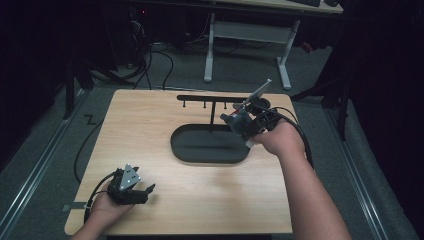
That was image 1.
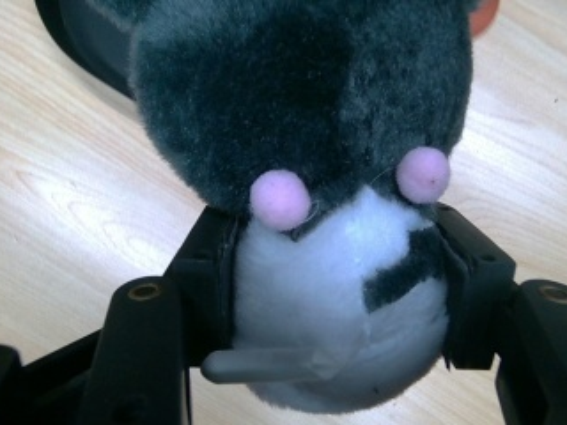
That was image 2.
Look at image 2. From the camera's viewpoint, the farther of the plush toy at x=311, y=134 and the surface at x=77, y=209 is the surface at x=77, y=209.
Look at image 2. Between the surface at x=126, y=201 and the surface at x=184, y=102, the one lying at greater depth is the surface at x=126, y=201.
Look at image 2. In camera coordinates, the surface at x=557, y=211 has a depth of 27.8 cm.
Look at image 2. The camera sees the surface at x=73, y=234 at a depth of 29.6 cm.
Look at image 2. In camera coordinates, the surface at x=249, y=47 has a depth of 6.1 cm.
